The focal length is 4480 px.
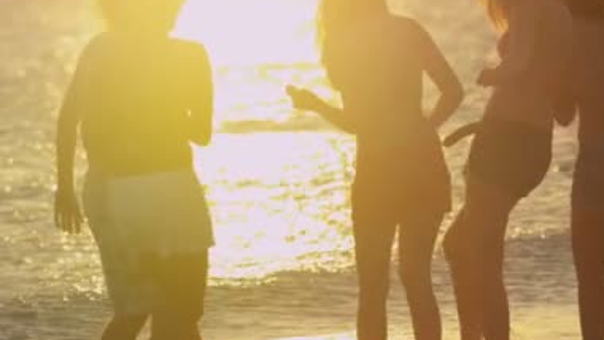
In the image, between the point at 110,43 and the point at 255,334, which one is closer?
the point at 110,43

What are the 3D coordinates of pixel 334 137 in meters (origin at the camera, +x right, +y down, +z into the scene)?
(0.53, -0.53, 72.81)

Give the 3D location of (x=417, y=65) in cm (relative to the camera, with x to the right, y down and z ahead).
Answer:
(44, -40, 1728)

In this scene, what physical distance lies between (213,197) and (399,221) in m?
34.8

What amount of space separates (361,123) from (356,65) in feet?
0.76

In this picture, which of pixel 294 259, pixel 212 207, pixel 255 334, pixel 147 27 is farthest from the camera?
pixel 212 207

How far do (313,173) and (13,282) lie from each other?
73.6ft

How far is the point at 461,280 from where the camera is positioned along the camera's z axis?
686 inches

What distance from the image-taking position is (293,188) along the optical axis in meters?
52.3

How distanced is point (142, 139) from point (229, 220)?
29402 mm

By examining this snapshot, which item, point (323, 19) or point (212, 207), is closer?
point (323, 19)

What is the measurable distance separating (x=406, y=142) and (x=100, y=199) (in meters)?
1.51

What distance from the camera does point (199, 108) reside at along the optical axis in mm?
16361

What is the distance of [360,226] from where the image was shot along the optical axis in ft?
57.5

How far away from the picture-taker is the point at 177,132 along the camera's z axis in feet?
53.5

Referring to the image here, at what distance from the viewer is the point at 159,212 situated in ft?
53.2

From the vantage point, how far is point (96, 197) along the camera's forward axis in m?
16.4

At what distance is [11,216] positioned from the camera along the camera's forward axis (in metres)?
46.1

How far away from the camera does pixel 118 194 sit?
53.3 feet

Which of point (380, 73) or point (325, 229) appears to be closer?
point (380, 73)

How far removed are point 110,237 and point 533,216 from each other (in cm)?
2393

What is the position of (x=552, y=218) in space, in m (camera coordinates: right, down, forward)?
(2.23, 0.43, 39.93)

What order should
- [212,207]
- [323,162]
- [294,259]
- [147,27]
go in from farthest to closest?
1. [323,162]
2. [212,207]
3. [294,259]
4. [147,27]
